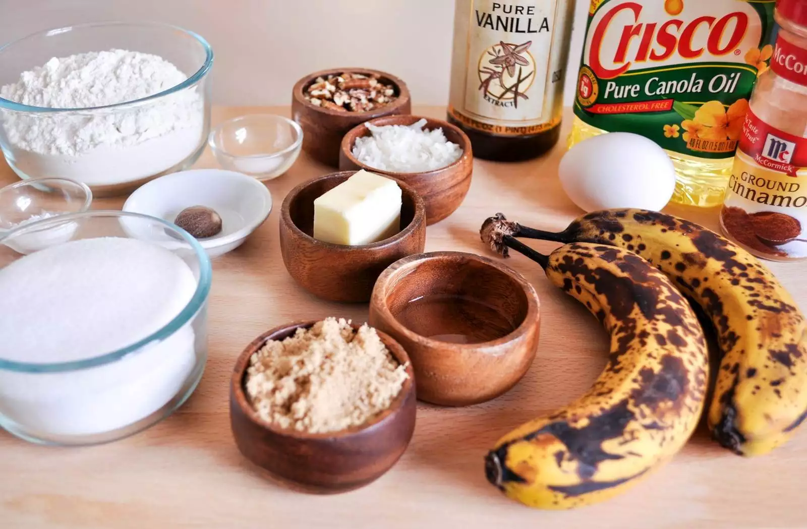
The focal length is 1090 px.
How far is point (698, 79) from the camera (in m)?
0.62
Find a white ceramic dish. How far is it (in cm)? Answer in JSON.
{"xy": [211, 193], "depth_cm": 62.3}
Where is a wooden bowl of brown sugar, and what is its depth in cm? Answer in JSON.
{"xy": [329, 448], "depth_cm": 42.6}
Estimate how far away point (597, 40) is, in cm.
64.0
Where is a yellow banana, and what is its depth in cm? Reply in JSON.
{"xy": [623, 391], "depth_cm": 46.0}
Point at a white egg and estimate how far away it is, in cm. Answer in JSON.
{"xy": [617, 173], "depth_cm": 60.6}
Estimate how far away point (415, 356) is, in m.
0.47
